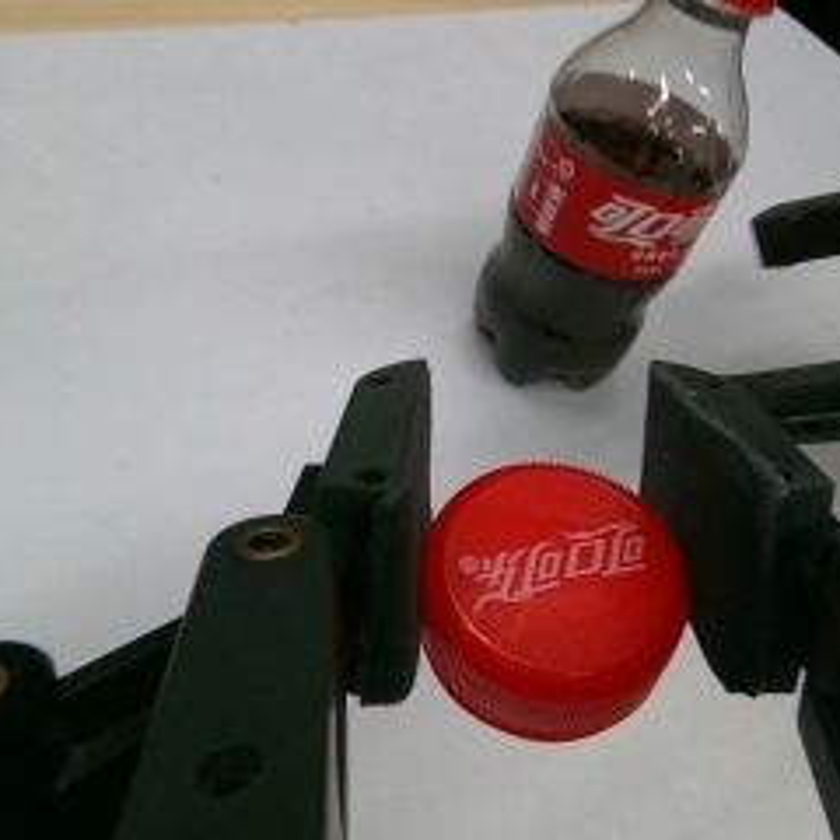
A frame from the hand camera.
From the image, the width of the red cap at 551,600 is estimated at 3.0 centimeters.
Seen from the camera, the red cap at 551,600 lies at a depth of 8.5 centimeters.
